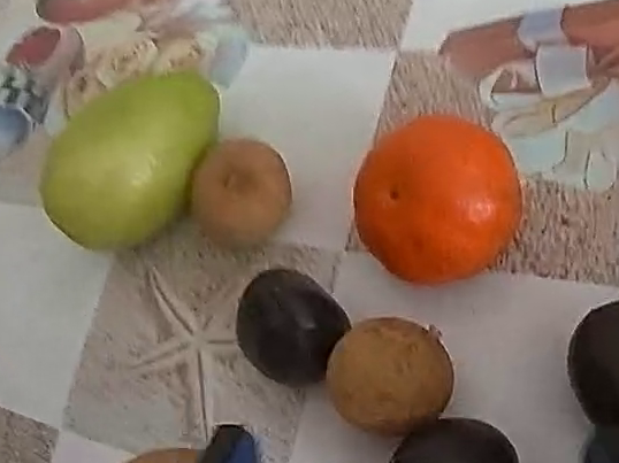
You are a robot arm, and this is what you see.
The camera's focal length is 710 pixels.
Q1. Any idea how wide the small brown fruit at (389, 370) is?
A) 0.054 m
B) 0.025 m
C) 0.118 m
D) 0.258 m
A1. B) 0.025 m

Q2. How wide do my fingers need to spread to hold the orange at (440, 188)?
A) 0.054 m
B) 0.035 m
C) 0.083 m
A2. B) 0.035 m

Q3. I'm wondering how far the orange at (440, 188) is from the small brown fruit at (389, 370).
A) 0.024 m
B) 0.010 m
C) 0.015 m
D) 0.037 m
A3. D) 0.037 m

